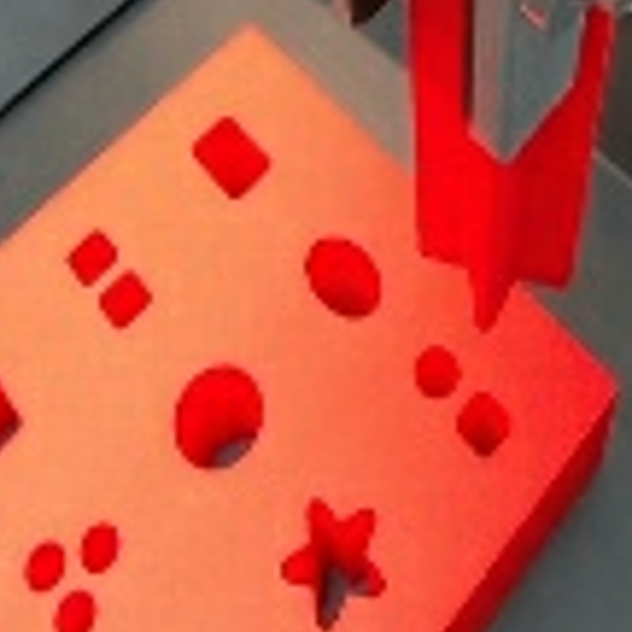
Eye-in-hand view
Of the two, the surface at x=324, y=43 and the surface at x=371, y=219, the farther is the surface at x=324, y=43.
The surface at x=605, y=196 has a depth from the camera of forty-five centimetres.
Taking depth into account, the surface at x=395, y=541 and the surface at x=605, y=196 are nineteen centimetres apart.
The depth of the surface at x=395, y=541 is thirty-four centimetres.
